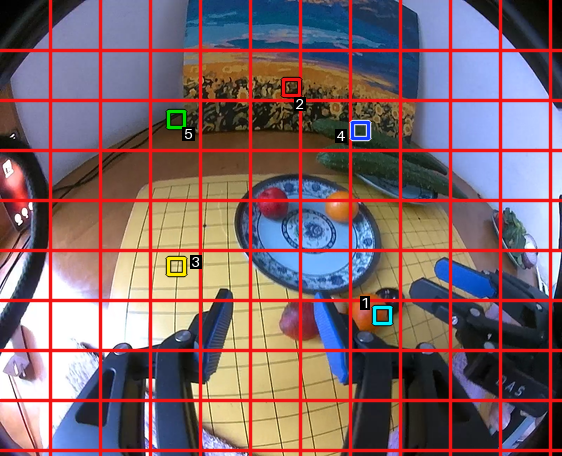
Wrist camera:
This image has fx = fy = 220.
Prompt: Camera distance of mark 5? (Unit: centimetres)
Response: The camera is 36.8 centimeters from mark 5.

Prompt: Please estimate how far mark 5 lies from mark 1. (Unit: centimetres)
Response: Somewhere around 47.9 centimeters.

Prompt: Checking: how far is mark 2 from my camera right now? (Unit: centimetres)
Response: Its depth is about 30.6 centimeters.

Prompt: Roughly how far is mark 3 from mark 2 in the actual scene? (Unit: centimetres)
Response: 33.8 centimeters

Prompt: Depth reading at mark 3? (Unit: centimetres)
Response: Looks like 18.0 centimeters.

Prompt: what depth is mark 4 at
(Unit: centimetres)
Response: Roughly 29.4 centimeters.

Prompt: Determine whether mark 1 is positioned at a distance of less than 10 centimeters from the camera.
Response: no

